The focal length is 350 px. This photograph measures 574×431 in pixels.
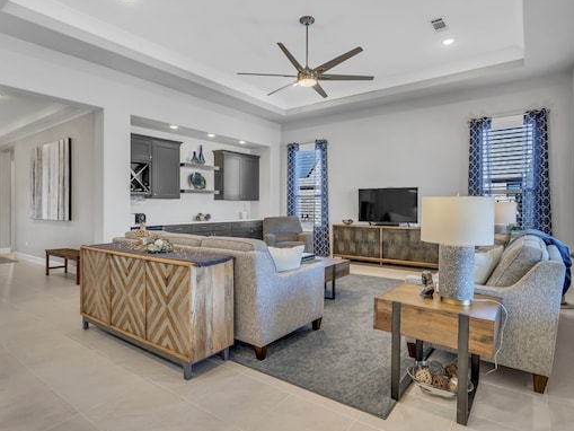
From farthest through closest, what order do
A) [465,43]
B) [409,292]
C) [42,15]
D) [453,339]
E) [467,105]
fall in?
[467,105] → [465,43] → [42,15] → [409,292] → [453,339]

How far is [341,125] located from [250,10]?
153 inches

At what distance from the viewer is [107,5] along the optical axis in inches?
154

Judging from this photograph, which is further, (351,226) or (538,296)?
(351,226)

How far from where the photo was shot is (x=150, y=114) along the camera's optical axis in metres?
5.58

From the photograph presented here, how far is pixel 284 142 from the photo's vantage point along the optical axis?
847 cm

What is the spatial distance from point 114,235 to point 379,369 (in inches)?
168

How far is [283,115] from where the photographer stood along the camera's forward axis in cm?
767

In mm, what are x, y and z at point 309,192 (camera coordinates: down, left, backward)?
(-536, -521, -8015)

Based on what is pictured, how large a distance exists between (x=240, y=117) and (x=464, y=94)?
4.25 m

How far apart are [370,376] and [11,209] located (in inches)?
383

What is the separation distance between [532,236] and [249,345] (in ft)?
8.68

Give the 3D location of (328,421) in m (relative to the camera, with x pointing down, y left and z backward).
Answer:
(1.15, -0.23, -1.96)

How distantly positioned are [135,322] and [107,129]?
3.36m

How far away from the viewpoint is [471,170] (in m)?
5.88

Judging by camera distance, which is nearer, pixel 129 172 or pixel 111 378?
pixel 111 378

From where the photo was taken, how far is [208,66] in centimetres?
569

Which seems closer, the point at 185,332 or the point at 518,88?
the point at 185,332

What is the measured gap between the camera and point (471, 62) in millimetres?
5432

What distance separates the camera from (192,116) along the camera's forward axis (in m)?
6.23

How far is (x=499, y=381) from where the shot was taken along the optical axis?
7.85 ft

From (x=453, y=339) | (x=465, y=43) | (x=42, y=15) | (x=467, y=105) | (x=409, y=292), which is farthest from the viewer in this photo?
(x=467, y=105)

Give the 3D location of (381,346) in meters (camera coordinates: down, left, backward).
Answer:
(1.10, -0.80, -2.94)
